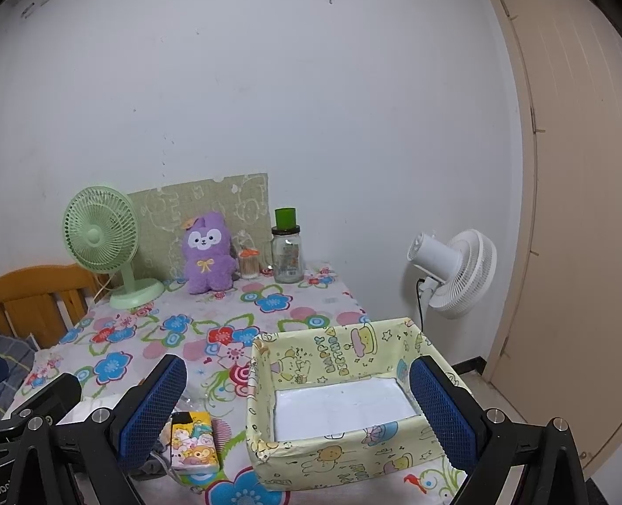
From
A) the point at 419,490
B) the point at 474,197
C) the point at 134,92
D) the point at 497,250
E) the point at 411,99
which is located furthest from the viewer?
the point at 497,250

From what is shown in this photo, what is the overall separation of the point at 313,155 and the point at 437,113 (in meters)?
0.474

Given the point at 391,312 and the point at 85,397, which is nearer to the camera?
the point at 85,397

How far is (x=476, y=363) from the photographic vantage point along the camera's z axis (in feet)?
3.874

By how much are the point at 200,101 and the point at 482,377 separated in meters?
1.720

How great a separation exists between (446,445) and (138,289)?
2.516 feet

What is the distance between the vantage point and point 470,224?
0.913 meters

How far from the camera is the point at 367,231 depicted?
0.843 metres

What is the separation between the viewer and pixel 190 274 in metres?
0.639

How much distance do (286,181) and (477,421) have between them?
75.1 cm

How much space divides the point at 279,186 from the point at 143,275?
505mm

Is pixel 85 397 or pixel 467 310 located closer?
pixel 85 397

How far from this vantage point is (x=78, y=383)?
0.095 meters

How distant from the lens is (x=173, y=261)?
748 millimetres

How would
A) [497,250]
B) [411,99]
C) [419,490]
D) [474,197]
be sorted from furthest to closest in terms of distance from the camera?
[497,250]
[474,197]
[411,99]
[419,490]

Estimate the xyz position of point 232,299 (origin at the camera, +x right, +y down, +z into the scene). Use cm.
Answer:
(-18.2, 10.8, 60.7)

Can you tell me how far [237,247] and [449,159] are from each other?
0.773 meters

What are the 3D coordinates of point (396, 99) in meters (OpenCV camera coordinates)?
(0.274, -0.494, 0.737)

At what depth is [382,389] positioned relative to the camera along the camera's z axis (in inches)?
12.17

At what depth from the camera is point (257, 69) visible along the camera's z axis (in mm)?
642

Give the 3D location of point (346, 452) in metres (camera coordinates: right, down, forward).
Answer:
(0.030, 0.151, 0.164)

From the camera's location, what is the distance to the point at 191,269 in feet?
2.097

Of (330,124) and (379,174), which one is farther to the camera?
(379,174)
